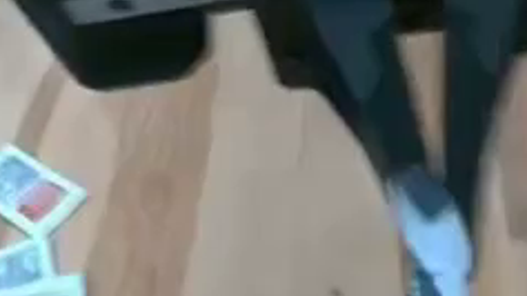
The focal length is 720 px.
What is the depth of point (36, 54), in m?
0.406
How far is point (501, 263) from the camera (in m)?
0.274
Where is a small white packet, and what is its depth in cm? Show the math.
Position in the image: (27, 192)
Opposite edges: (7, 217), (43, 166)
Size in pixels = √((43 - 7)² + (217 - 166)²) = 62 px
True size ≈ 3.0 cm
Depth = focal length · true size / size in pixels = 720 · 3.0 / 62 = 34.8 cm
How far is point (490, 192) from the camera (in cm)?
29.5
